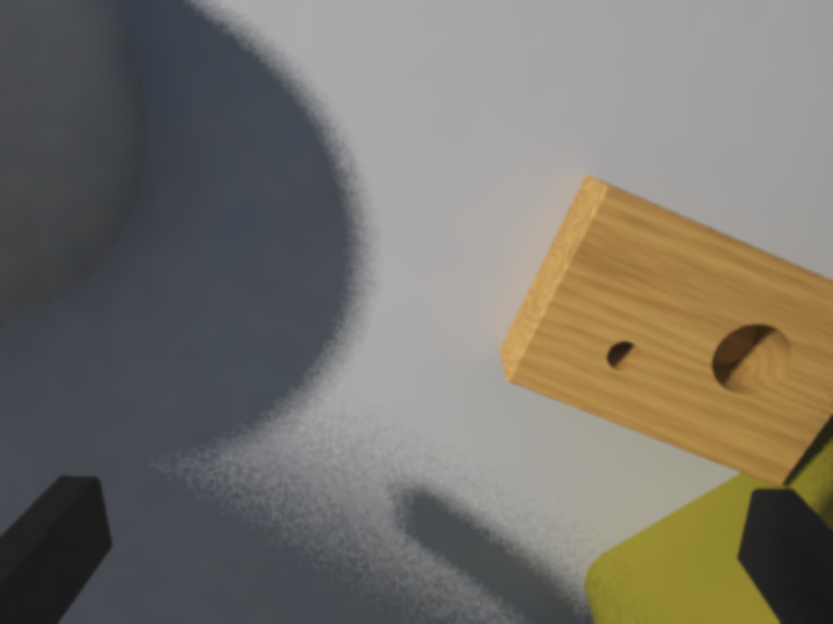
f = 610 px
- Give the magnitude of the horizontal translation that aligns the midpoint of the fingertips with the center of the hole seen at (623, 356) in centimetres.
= 4
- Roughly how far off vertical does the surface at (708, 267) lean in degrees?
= 90
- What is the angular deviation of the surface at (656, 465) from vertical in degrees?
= 90
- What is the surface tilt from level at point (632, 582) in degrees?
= 90
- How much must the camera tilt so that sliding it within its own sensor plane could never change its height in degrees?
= 20
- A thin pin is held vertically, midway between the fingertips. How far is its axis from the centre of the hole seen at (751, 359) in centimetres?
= 6
